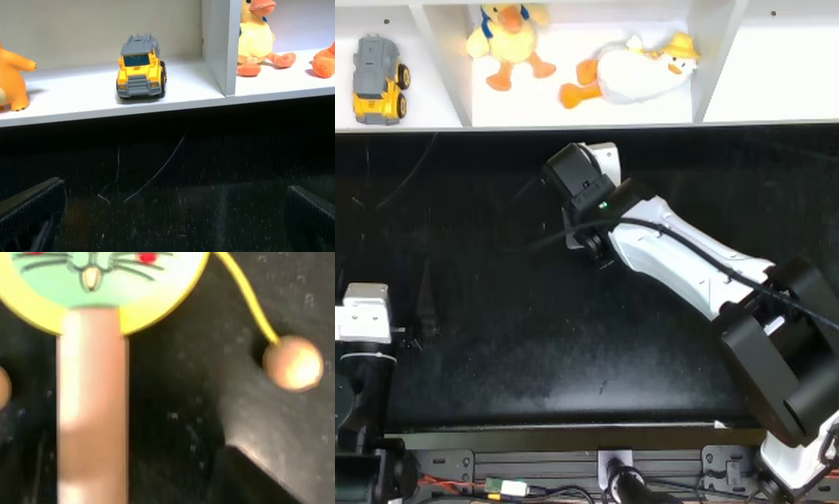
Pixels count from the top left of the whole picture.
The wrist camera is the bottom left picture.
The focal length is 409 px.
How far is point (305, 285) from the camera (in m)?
0.094
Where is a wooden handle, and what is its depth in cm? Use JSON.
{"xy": [92, 422], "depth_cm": 7.5}
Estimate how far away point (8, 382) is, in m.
0.089
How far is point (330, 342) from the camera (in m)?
0.095
